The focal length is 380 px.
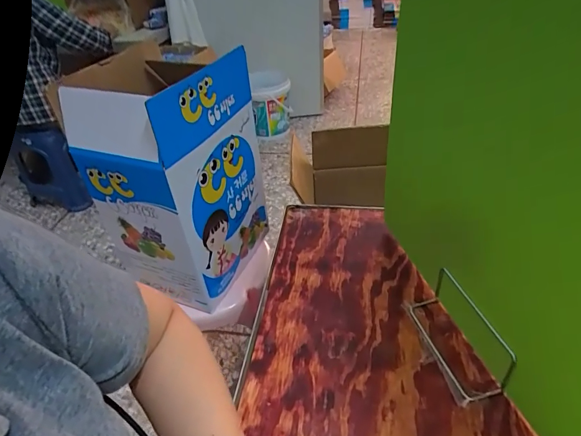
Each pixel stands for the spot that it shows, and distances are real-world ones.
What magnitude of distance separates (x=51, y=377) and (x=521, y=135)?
456 mm

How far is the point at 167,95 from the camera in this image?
0.601 meters

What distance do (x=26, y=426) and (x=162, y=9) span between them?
2.769m

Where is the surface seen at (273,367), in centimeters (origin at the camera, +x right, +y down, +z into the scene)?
(-2.3, 20.2, 52.1)

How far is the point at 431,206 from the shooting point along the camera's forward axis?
55.6cm

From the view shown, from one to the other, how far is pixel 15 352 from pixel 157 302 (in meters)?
0.182

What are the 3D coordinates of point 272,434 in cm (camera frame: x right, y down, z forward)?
(-2.2, 25.7, 45.6)

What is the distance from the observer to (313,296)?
24.13 inches

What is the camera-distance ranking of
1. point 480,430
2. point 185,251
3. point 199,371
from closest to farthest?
point 199,371, point 480,430, point 185,251

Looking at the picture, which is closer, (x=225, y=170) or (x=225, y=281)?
(x=225, y=170)

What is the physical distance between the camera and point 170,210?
68.0 cm

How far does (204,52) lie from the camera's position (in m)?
2.208

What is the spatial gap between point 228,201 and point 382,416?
20.04 inches

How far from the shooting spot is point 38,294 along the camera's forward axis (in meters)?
0.215

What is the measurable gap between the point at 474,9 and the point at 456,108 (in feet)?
0.558

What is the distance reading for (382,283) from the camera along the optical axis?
621 millimetres

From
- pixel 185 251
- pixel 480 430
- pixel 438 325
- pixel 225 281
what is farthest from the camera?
pixel 225 281

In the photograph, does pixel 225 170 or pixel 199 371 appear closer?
pixel 199 371

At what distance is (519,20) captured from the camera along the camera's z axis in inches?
9.07

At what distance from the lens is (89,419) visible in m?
0.226

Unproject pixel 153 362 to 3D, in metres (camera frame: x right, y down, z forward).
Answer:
(-0.128, 0.134, 0.357)

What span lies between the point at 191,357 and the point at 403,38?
315 millimetres
